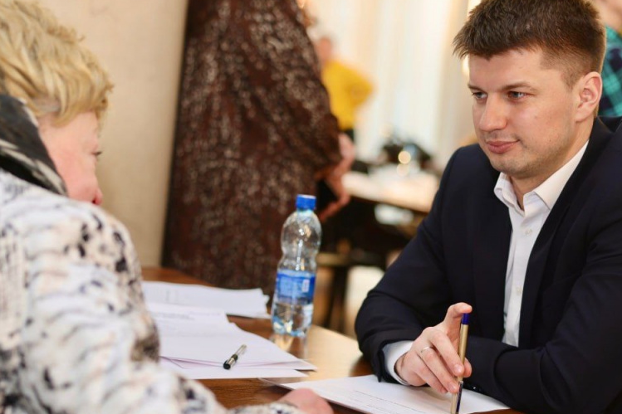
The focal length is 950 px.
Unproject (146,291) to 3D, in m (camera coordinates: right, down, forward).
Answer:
(-0.38, 0.19, 2.18)

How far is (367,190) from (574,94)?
3.61 m

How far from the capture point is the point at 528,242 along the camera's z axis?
188 centimetres

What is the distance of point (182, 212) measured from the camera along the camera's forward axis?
3005mm

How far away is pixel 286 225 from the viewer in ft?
8.72

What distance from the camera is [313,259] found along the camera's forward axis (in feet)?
7.82

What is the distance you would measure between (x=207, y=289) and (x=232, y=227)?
2.12ft

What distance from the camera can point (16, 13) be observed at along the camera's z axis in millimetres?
1127

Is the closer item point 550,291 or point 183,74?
point 550,291

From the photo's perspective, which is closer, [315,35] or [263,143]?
[263,143]

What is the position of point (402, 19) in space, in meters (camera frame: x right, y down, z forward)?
(0.89, -1.83, 9.31)

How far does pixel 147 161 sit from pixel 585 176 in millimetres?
1555

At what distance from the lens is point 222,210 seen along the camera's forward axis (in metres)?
2.94

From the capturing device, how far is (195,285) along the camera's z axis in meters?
2.36

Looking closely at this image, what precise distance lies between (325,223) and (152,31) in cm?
281

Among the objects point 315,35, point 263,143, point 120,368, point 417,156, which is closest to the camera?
point 120,368

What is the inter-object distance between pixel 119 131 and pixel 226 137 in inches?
12.8

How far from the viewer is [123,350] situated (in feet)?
3.02

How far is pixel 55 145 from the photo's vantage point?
115 centimetres

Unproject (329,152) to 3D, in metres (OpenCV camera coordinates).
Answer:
(0.06, -0.17, 2.99)

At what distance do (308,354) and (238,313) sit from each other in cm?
34

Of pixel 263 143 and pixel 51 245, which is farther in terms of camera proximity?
pixel 263 143

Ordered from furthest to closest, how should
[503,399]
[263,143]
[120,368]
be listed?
[263,143] → [503,399] → [120,368]
